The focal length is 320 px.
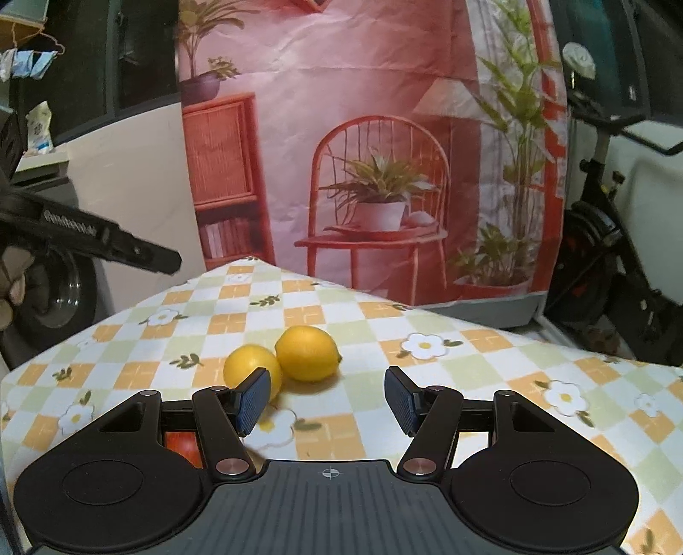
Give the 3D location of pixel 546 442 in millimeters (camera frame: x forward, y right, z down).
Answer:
(55, 50, 33)

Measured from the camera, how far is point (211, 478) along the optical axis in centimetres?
5.5

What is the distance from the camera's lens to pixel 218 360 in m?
0.366

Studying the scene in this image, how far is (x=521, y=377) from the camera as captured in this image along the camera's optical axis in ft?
0.966

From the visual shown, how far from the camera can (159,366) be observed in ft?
1.161

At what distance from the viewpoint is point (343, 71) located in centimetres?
69.4

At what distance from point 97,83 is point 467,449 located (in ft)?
5.734

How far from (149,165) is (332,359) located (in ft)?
3.724

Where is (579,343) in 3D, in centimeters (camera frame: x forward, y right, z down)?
(96.4, 99.9, 17.9)

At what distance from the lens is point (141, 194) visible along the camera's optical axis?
1052mm

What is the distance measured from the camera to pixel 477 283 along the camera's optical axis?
1012 mm

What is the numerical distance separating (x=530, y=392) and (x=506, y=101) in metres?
0.926

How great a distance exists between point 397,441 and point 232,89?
860mm

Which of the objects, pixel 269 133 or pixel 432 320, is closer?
pixel 432 320

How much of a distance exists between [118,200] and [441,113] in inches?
47.82

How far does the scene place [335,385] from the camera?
1.043 ft

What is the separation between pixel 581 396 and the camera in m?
0.247

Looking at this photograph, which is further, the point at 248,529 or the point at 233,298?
the point at 233,298

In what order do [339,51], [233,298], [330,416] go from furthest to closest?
[339,51], [233,298], [330,416]

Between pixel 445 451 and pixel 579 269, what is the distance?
1279mm

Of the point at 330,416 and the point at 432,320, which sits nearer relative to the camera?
the point at 330,416

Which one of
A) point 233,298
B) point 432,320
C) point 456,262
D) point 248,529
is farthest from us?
point 456,262

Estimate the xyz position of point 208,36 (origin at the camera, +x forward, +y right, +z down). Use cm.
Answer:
(60.3, -32.2, -71.3)
